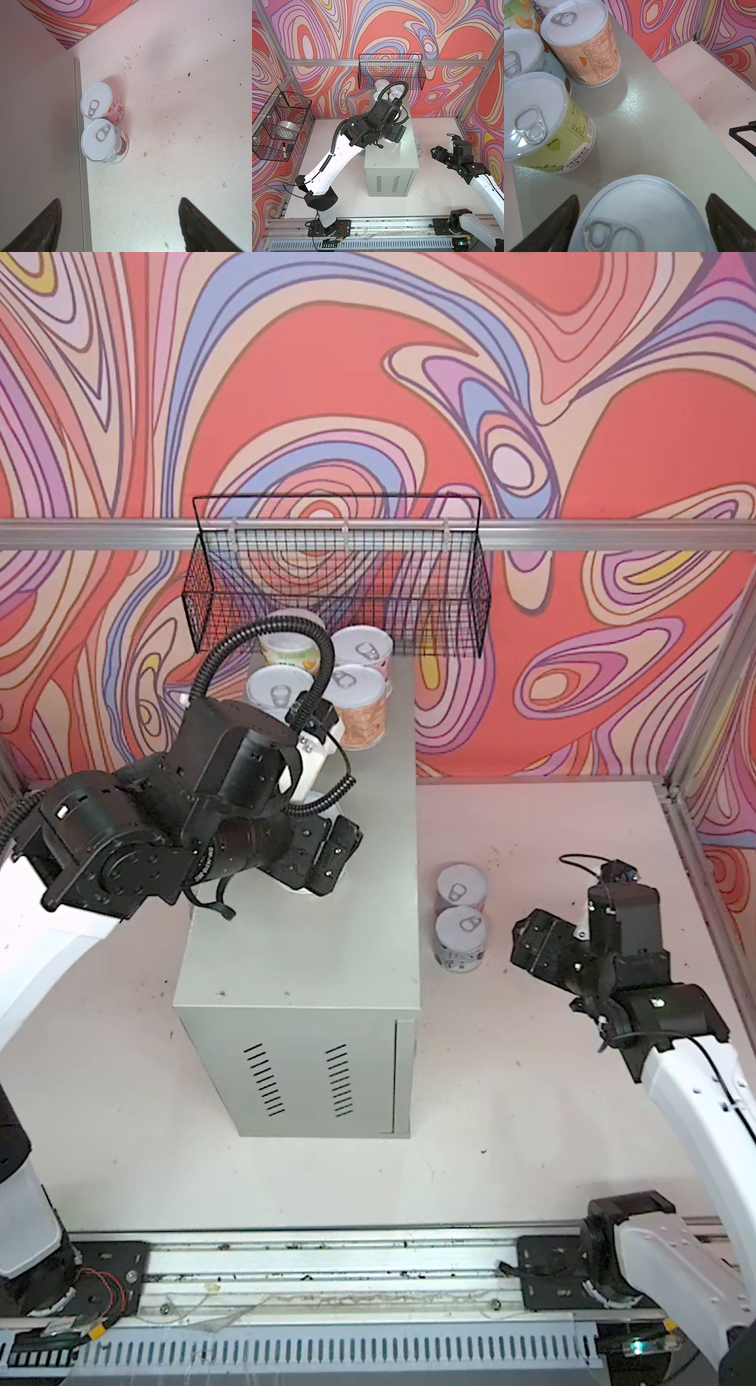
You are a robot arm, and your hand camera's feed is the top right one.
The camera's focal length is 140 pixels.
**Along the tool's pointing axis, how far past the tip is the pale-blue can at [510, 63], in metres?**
Close to 0.089 metres.

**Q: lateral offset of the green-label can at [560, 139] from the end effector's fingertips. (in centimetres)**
6.3 centimetres left to line up with the green-label can at [560, 139].

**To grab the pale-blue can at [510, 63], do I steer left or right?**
Going by the photo, left.

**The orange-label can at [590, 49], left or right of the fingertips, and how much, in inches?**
About 2.0 inches left.

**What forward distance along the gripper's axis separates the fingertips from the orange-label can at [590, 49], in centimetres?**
10.7 centimetres forward.

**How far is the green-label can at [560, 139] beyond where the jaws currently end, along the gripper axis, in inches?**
Approximately 1.4 inches.

